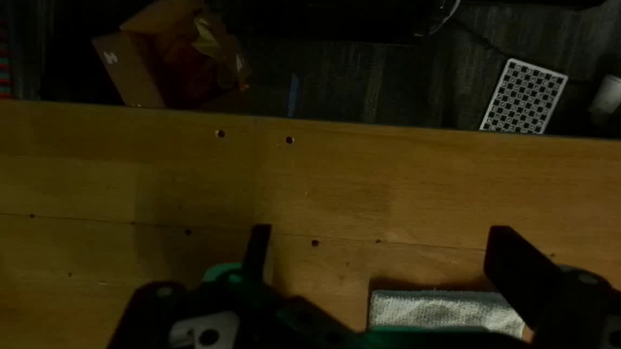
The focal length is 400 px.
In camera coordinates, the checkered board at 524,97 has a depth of 134 cm.
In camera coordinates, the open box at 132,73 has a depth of 123 cm.
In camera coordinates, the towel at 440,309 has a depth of 50 cm.
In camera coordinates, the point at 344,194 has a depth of 48 cm.
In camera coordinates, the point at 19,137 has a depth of 48 cm.
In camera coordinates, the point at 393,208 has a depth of 48 cm.
